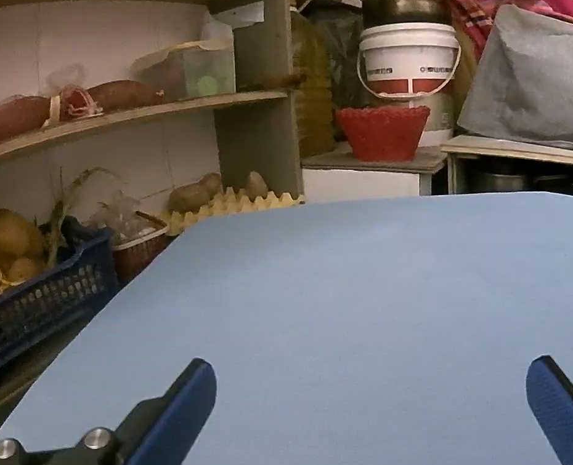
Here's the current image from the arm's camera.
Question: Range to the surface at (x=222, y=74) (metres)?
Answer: 0.767

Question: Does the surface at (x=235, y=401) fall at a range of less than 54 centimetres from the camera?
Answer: yes

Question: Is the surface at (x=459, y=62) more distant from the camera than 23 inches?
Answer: yes

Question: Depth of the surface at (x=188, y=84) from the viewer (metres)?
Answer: 0.712

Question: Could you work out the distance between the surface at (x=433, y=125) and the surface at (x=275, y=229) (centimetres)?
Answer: 68.3

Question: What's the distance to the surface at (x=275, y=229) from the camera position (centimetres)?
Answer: 58.2

